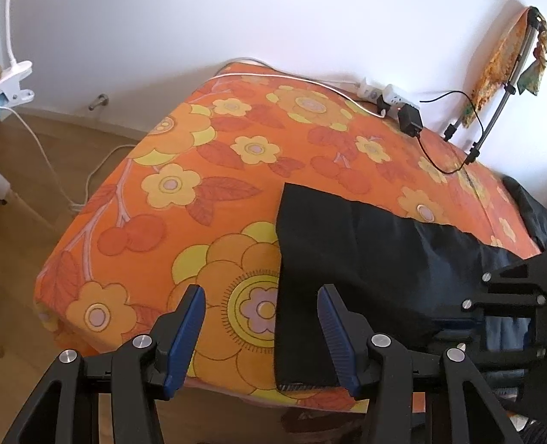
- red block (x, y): Not visible
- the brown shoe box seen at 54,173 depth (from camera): Not visible
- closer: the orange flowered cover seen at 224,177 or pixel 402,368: Pixel 402,368
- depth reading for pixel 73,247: 8 inches
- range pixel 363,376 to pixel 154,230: 8 inches
